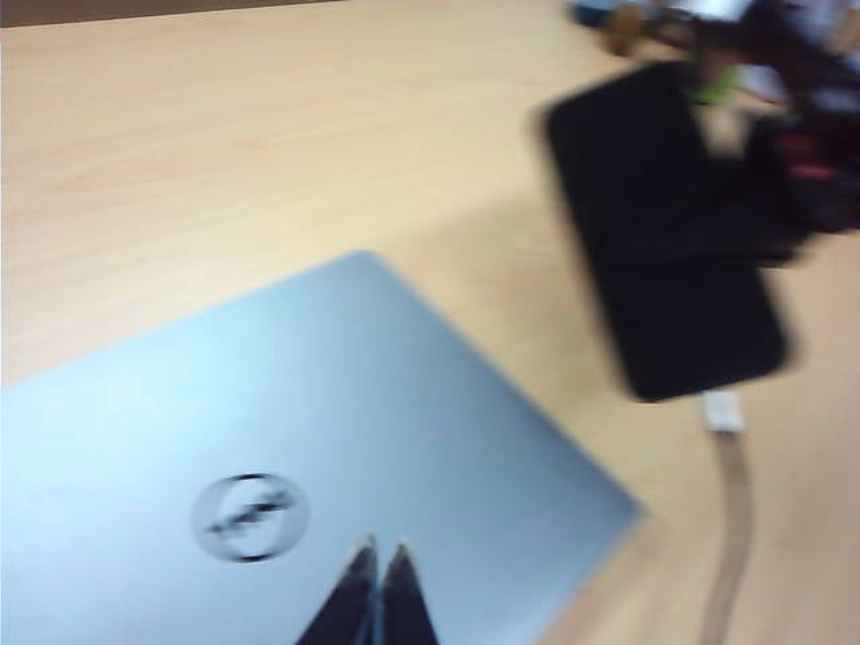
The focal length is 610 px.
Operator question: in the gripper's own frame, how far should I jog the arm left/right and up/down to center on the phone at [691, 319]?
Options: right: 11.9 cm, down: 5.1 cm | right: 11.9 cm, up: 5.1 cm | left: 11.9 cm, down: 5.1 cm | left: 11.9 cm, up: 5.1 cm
right: 11.9 cm, down: 5.1 cm
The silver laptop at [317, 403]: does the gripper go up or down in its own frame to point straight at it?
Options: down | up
down
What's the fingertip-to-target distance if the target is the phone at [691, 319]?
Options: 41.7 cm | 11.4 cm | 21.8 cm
21.8 cm
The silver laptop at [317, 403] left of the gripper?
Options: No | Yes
Yes
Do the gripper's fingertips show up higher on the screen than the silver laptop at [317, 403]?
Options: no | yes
no
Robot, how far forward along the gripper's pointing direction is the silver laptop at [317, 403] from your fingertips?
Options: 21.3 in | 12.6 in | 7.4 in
7.4 in
